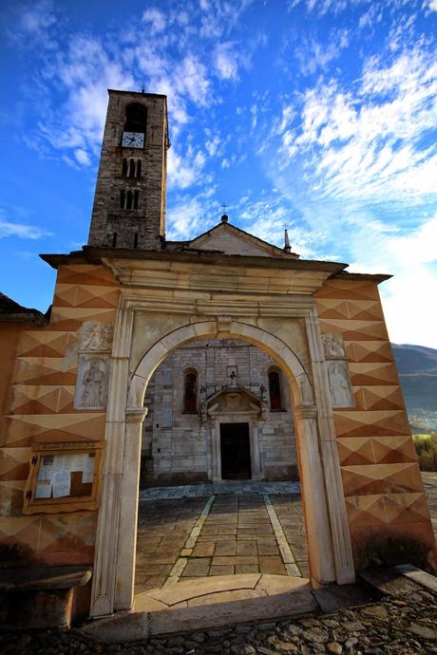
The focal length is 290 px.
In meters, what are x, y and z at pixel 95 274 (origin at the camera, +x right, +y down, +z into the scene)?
(-1.52, -0.65, 3.58)

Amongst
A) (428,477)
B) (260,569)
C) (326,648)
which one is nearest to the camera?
(326,648)

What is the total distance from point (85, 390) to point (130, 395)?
489 millimetres

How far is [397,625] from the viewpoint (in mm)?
2219

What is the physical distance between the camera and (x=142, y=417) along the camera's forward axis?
3.18 meters

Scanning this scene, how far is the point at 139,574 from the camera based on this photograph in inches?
161

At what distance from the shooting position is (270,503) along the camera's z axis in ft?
27.5

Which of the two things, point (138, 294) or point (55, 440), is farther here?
point (138, 294)

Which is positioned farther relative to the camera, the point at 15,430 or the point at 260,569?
the point at 260,569

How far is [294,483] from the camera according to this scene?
1173 centimetres

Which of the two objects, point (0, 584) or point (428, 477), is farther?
point (428, 477)

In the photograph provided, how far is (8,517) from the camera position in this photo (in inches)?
106

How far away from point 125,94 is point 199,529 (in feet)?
85.7

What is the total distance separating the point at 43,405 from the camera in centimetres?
303

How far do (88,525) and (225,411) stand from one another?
10631 mm

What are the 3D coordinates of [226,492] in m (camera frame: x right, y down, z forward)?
(0.29, 5.97, 10.48)

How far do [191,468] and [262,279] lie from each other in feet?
36.1

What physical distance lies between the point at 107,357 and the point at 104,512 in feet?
5.09

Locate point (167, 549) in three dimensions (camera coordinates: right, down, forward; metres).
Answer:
(-0.90, 3.93, 5.12)

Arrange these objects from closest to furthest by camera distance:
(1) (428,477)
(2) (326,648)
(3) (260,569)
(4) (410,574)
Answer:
(2) (326,648) → (4) (410,574) → (3) (260,569) → (1) (428,477)

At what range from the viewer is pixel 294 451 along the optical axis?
41.5 ft

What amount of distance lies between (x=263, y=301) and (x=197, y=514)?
258 inches

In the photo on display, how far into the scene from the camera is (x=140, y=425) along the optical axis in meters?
3.18
